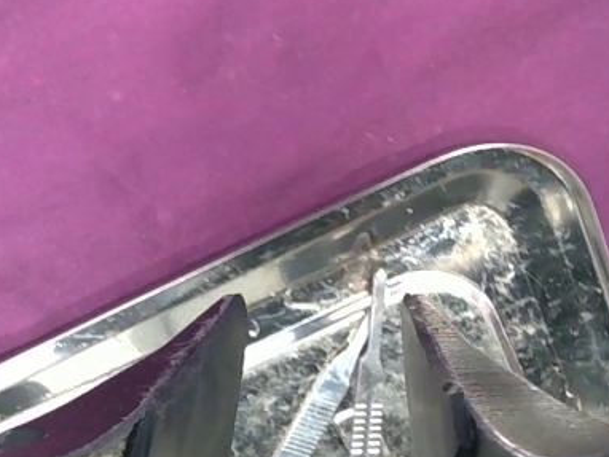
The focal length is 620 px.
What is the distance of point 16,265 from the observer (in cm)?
17.9

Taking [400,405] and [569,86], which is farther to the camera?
[400,405]

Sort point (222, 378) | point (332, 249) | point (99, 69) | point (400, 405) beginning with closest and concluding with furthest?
point (222, 378) < point (99, 69) < point (332, 249) < point (400, 405)

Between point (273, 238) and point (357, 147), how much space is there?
3.5 cm

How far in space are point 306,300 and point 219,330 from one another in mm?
71

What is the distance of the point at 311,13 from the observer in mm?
157

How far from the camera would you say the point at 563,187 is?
0.579 feet

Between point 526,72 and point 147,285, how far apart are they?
0.123 meters

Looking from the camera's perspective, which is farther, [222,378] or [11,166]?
[11,166]

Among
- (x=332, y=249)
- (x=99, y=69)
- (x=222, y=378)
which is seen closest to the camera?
(x=222, y=378)

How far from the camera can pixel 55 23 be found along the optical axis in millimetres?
155

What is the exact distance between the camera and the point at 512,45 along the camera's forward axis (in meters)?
0.163

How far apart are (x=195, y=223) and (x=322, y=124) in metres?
0.045

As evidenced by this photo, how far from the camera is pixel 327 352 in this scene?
0.645 feet

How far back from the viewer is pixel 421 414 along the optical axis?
9.9cm

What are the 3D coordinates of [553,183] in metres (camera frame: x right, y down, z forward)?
(0.073, -0.013, 0.176)

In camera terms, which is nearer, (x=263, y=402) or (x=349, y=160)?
(x=349, y=160)

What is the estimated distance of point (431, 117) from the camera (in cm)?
16.9

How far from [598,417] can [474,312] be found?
0.067m

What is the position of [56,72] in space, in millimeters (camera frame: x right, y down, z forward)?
(-62, -39, 160)

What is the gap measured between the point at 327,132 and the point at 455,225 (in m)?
0.048

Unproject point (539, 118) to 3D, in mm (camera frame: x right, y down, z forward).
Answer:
(67, -31, 171)

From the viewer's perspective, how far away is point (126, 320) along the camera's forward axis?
0.614 feet
